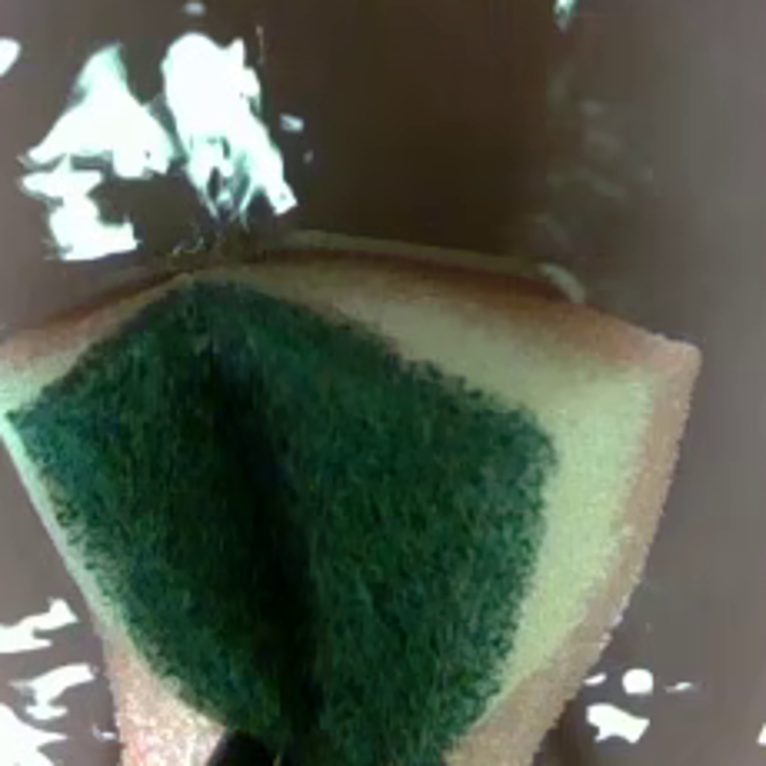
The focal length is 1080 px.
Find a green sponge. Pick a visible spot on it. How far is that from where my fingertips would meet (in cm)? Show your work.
Where the fingertips would meet: at (320, 762), depth ~ 9.5 cm
Green sponge: at (291, 481), depth ~ 8.2 cm
Ahead = object depth - fingertip depth = 8.2 - 9.5 = -1.3 cm
Right of the fingertips ~ -0.2 cm
Down from the fingertips ~ -2.6 cm
Total distance = sqrt(ahead**2 + right**2 + down**2) = sqrt((-1.3)**2 + (-0.2)**2 + (-2.6)**2) = 2.9 cm
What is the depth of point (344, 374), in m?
0.082
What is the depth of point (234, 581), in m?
0.083
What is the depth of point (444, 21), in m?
0.090
